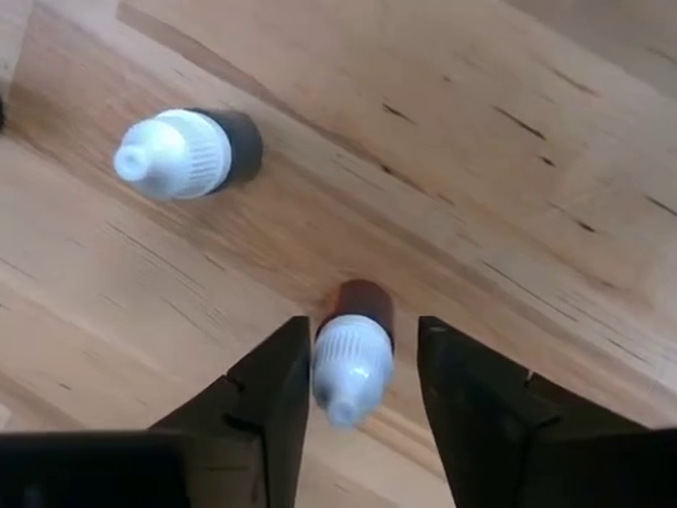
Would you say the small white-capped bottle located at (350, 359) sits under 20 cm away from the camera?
yes
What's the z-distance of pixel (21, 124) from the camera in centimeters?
12.3 cm
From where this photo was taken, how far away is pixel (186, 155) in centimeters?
8.0 cm
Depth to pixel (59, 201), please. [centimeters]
12.6 cm
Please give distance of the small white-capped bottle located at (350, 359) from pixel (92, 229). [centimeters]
8.4 cm
